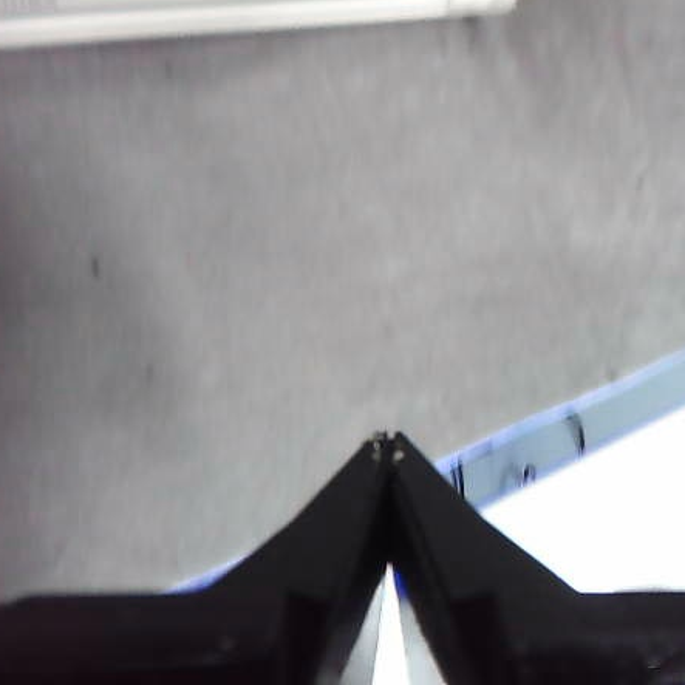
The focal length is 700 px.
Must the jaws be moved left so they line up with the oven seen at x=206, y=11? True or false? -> true
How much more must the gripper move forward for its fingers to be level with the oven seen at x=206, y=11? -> In the gripper's forward direction, the gap from the tips to the oven seen at x=206, y=11 measures 0.284 m.
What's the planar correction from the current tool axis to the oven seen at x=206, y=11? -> In the gripper frame, pointing the fingers straight at the oven seen at x=206, y=11 calls for a shift of 0.093 m left and 0.090 m up.
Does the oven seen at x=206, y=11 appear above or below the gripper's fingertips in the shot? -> In the shot, the oven seen at x=206, y=11 is above the gripper's fingertips.
